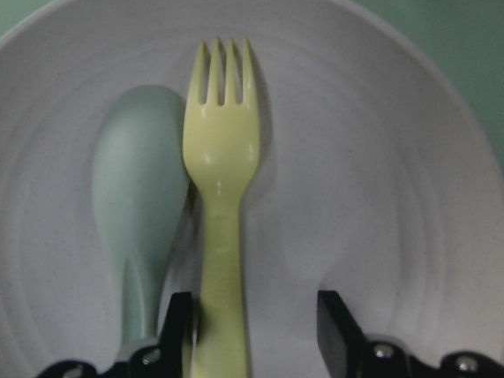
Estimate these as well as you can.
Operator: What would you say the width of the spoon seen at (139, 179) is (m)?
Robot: 0.030m.
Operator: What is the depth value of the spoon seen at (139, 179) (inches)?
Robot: 5.4in.
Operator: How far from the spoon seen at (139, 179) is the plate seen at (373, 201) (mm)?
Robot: 83mm.
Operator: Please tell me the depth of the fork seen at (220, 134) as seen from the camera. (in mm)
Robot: 137mm.
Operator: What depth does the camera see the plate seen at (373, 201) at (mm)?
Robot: 146mm.
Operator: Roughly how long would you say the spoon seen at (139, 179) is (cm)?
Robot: 8.4cm.
